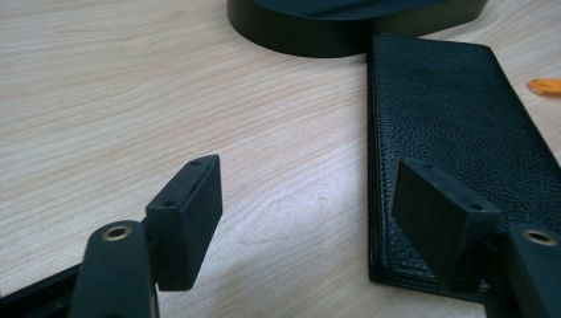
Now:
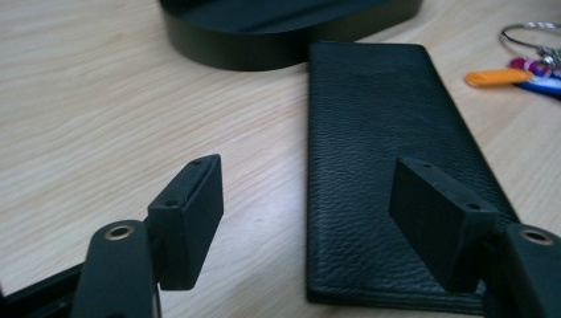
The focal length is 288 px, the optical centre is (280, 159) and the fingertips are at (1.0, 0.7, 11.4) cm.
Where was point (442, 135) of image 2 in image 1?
[512, 135]
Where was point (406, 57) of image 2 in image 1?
[472, 57]
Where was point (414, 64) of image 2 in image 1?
[481, 64]
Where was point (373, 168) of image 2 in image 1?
[439, 160]
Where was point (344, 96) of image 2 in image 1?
[409, 88]
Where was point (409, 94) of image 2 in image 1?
[476, 93]
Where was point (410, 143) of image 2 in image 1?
[479, 140]
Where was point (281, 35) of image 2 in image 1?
[343, 23]
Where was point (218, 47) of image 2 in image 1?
[279, 29]
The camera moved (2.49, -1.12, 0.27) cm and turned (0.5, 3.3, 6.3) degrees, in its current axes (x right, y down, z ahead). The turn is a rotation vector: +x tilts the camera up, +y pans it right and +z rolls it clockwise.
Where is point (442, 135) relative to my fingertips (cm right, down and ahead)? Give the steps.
In image 1: (512, 135)
Lens distortion: small
Corrected for the turn = (512, 135) rotated by (-0.5, -3.3, -6.3) degrees = (482, 115)
Parallax in x = 482 − 442 = 40 px
Pixels from centre = 482 − 280 = 202 px
Depth = (focal length × move right − pixels from centre × move ahead) / parallax = (288 × 2.49 − 202 × 0.27) / 40 = (717.12 − 54.54) / 40 = 662.58 / 40 = 16.6 cm
Right of the camera = (x − centre x) × depth / focal length = (442 − 280) × 16.6 / 288 = 9.3 cm
Down from the camera = (y − centre y) × depth / focal length = (135 − 159) × 16.6 / 288 = -1.4 cm
Offset = (right, down, depth) − fingertips = (9.3, -1.4, 16.6) − (1.0, 0.7, 11.4) = (8.3, -2.1, 5.2) cm
Is that point where the fingertips would close? no
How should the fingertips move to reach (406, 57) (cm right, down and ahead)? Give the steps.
In image 1: (472, 57)
Lens distortion: small
Corrected for the turn = (472, 57) rotated by (-0.5, -3.3, -6.3) degrees = (437, 44)
Parallax in x = 437 − 406 = 31 px
Pixels from centre = 437 − 280 = 157 px
Depth = (focal length × move right − pixels from centre × move ahead) / parallax = (288 × 2.49 − 157 × 0.27) / 31 = (717.12 − 42.39) / 31 = 674.73 / 31 = 21.8 cm
Right of the camera = (x − centre x) × depth / focal length = (406 − 280) × 21.8 / 288 = 9.5 cm
Down from the camera = (y − centre y) × depth / focal length = (57 − 159) × 21.8 / 288 = -7.7 cm
Offset = (right, down, depth) − fingertips = (9.5, -7.7, 21.8) − (1.0, 0.7, 11.4) = (8.5, -8.4, 10.4) cm
Is that point where the fingertips would close? no
